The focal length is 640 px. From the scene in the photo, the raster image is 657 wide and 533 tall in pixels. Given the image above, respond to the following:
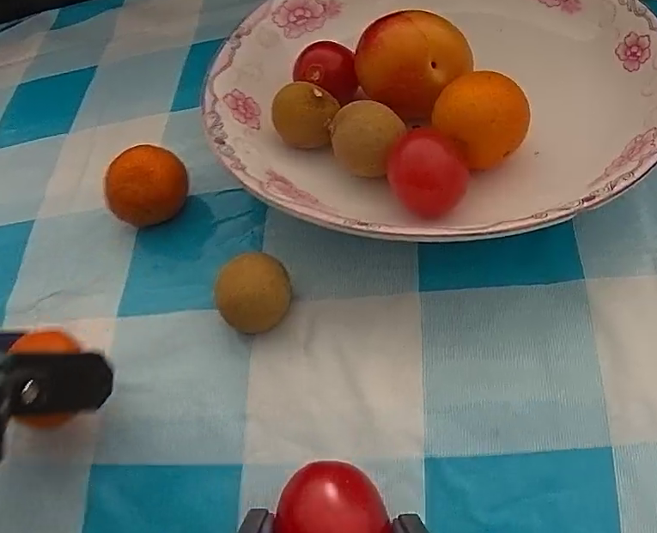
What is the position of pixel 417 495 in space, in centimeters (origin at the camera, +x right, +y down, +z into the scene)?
(2.6, 6.4, 17.2)

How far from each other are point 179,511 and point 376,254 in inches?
4.27

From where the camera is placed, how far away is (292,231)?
23.7cm

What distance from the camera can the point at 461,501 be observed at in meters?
0.168

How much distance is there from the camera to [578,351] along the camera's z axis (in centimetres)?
18.5

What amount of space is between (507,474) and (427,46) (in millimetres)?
147

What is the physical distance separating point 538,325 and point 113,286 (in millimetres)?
157

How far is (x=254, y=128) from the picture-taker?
0.810 ft

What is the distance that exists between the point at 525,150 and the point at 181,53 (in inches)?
7.52

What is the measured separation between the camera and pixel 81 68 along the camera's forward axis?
33.8 cm

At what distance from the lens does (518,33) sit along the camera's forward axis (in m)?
0.264

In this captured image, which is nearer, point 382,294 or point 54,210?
point 382,294

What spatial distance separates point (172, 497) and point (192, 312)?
0.067 meters

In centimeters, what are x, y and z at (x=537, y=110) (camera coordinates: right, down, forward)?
(8.1, -6.3, 23.7)

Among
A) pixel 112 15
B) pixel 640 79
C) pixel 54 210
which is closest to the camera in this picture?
pixel 640 79

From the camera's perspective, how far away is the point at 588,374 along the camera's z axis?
18.0cm

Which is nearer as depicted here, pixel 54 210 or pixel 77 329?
pixel 77 329

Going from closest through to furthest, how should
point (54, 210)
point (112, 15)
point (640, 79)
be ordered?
point (640, 79), point (54, 210), point (112, 15)

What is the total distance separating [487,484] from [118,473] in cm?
11.8

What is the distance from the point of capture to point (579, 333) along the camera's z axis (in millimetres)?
189

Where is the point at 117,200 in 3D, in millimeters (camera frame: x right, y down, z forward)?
(-81, -27, 237)

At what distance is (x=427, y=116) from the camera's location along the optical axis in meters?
0.232

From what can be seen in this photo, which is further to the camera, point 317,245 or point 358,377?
point 317,245
